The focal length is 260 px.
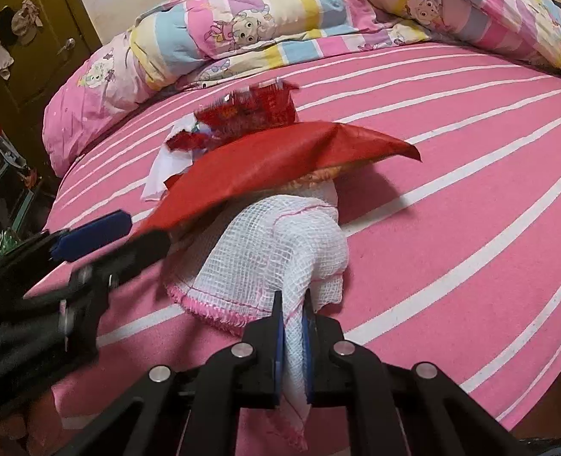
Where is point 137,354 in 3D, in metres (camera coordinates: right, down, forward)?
(-0.104, 0.089, 0.153)

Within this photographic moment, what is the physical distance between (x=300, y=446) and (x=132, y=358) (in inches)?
5.21

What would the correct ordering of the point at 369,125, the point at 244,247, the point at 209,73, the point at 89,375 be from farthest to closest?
the point at 209,73 → the point at 369,125 → the point at 89,375 → the point at 244,247

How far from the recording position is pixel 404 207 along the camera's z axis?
17.2 cm

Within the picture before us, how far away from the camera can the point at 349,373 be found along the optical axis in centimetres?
6.8

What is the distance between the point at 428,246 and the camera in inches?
5.89

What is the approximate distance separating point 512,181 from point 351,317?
0.184 meters

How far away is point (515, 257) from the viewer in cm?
12.5

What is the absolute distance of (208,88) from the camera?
45.0cm

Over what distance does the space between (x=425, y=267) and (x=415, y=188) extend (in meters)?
0.069

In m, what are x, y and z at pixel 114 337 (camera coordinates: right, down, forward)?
(-0.133, 0.085, 0.165)

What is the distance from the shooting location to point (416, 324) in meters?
0.126

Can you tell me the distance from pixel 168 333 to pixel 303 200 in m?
0.127

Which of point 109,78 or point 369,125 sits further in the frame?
point 109,78

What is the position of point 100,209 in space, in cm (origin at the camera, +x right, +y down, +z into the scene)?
(-23.4, -2.5, 28.4)

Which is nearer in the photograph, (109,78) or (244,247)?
(244,247)

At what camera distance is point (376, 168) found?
203 mm

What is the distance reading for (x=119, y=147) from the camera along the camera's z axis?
398 millimetres

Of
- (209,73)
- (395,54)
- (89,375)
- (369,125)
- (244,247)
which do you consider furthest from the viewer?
(209,73)

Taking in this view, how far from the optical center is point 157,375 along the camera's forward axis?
0.062 metres

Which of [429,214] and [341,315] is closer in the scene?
[341,315]

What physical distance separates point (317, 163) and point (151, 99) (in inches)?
21.91

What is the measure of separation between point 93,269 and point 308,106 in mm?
296
